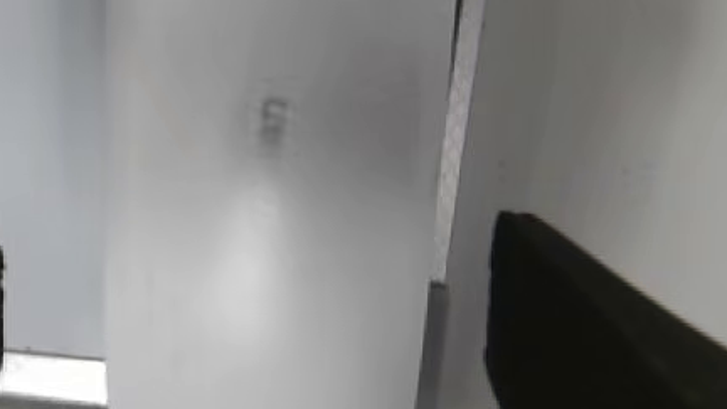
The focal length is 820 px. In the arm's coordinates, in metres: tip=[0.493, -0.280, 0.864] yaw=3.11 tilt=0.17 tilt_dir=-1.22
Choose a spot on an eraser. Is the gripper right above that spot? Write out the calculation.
Eraser: pixel (280, 113)
Where the gripper would land: (250, 180)
Gap right in the image: about 0.006 m
Gap up in the image: about 0.013 m
Image right, in the arm's axes = (cos(yaw), sin(yaw)) = (cos(3.11), sin(3.11)) = (-1.000, 0.032)
Image up, in the arm's axes = (-sin(yaw), cos(yaw)) = (-0.032, -1.000)
Move = gap right * image right + gap up * image up = 0.006 * (-1.000, 0.032) + 0.013 * (-0.032, -1.000) = (-0.006, -0.013) m
Goal = tip + move = (0.493, -0.280) + (-0.006, -0.013) = (0.487, -0.293) m
Length of the move = sqrt((-0.006)^2 + (-0.013)^2) = 0.014 m
Lined up (within 0.02 m)? 0.014 < 0.02, so yes
